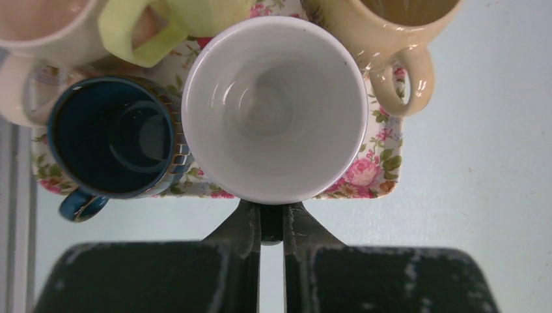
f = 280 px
From this photo, how wide is the white cup at pixel (275, 100)?
Answer:
My estimate is 6.4 centimetres.
What's the distance between the mug at pixel (118, 140) and the white cup at pixel (275, 100)?
Answer:
roughly 15.1 centimetres
In terms of depth, which comes first from the camera: the white cup at pixel (275, 100) or the mug at pixel (118, 140)?
Answer:
The white cup is nearer.
